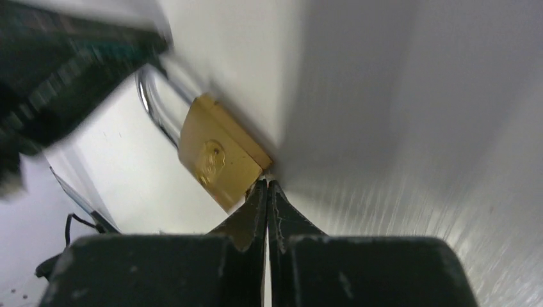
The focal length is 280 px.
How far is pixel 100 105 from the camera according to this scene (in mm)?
150

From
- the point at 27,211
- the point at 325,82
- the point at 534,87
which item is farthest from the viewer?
the point at 27,211

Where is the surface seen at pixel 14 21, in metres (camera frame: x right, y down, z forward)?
(-0.101, -0.053, 0.109)

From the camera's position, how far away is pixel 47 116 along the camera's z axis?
0.134 m

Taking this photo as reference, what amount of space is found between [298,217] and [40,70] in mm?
128

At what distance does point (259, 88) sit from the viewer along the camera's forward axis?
0.420 feet

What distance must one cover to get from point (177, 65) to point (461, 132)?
0.461 ft

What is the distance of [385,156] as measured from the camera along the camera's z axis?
0.348 feet

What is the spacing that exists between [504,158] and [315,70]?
67 millimetres

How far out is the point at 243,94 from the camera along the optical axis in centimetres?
13.7

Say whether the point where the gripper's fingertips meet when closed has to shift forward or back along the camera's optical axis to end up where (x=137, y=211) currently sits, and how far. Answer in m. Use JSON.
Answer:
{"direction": "forward", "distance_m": 0.223}

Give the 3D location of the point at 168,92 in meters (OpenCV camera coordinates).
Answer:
(-0.066, -0.040, 0.178)

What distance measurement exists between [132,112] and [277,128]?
15.0 centimetres

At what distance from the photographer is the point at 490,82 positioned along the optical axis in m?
0.075

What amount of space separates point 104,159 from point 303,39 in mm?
335

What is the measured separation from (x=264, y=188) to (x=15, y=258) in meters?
0.906

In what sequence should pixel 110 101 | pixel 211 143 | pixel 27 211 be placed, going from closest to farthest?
pixel 211 143, pixel 110 101, pixel 27 211

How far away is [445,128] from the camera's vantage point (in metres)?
0.088

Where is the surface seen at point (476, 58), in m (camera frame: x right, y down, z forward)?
(0.056, -0.026, 0.074)

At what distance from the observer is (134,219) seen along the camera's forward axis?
0.408 metres

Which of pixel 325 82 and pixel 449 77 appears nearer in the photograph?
pixel 449 77

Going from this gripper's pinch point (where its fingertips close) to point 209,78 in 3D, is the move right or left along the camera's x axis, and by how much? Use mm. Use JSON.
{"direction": "left", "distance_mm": 30}

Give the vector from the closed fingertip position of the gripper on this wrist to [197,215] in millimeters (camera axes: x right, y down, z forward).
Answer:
(-64, 38, 101)

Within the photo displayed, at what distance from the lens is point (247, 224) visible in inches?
3.39

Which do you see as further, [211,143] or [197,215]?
[197,215]

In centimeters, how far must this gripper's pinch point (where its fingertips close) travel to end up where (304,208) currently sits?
2.4

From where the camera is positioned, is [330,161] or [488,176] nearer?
[488,176]
